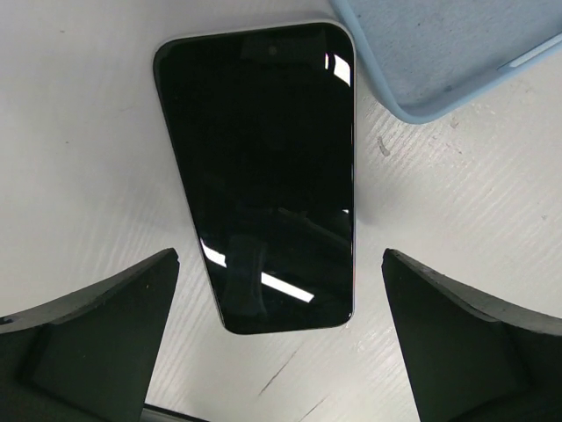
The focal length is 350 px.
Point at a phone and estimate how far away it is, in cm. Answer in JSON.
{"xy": [258, 101], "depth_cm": 12.8}
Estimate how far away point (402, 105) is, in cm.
12.9
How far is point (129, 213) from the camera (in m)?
0.16
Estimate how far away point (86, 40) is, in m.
0.12
